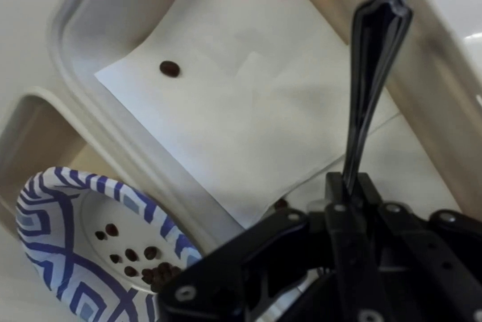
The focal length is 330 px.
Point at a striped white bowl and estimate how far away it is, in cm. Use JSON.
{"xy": [65, 250], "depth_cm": 25.5}
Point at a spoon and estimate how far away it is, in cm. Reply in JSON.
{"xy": [366, 90], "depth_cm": 12.8}
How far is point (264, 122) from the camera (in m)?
0.191
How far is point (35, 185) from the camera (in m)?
0.215
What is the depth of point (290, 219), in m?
0.118
